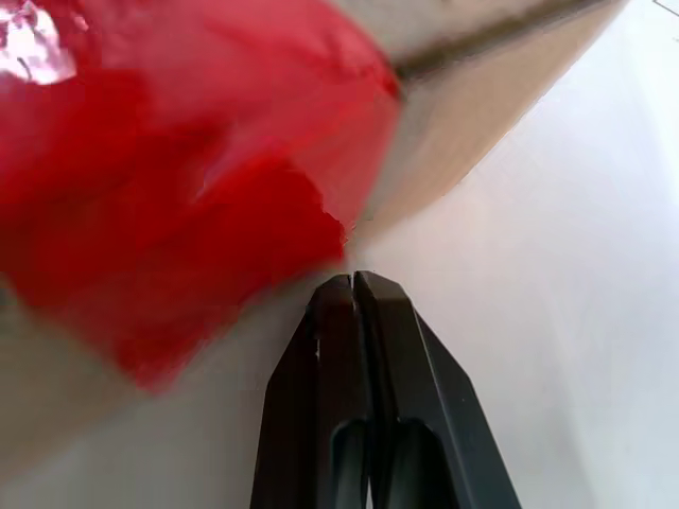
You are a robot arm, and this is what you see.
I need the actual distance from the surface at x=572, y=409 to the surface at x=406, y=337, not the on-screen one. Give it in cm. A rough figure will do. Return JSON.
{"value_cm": 7}
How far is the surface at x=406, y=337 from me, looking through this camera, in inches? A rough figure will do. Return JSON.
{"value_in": 3}
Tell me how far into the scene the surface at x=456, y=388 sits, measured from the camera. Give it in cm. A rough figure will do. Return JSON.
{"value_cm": 6}
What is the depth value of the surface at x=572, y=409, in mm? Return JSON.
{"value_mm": 104}
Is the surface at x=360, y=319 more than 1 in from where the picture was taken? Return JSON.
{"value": true}
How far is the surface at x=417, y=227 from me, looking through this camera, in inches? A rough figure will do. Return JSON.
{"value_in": 4}
